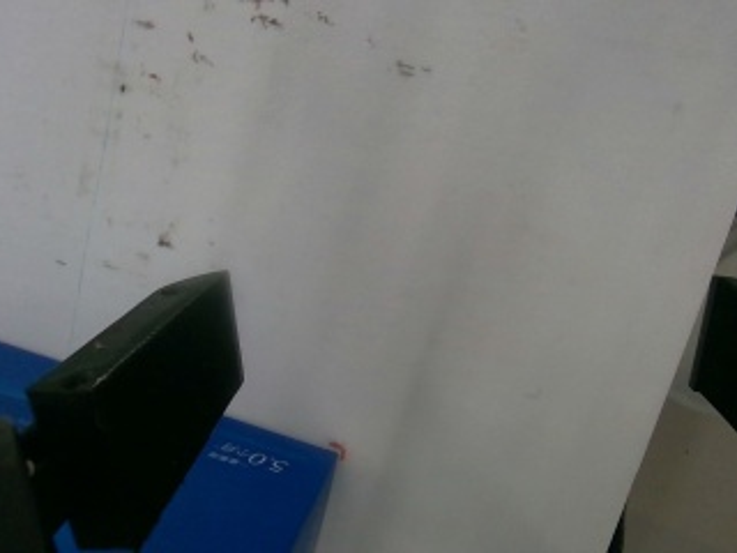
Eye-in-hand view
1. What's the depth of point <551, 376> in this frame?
235 mm
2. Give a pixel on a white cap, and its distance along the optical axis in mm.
white cap not found
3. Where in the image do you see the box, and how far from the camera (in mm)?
<261, 478>, 224 mm
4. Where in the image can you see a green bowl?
not in frame
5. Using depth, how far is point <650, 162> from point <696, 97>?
34 mm
